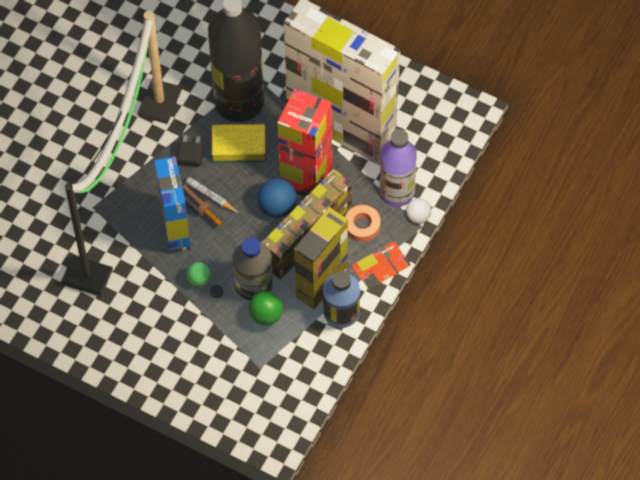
The distance between the lens and the ball located at (x=198, y=274) is 4.1 m.
In this image, the depth of the bottle located at (x=341, y=300) is roughly 4.0 m.
The camera sees the spot at pixel (x=399, y=303) at a depth of 4.8 m.
In this image, the depth of the spot at pixel (x=311, y=179) is roughly 4.2 m.
The Euclidean distance from the spot at pixel (x=399, y=303) to the spot at pixel (x=311, y=179) measures 0.7 m.
Of the spot at pixel (x=305, y=453) and the spot at pixel (x=403, y=368), the one in front from the camera's view is the spot at pixel (x=305, y=453).
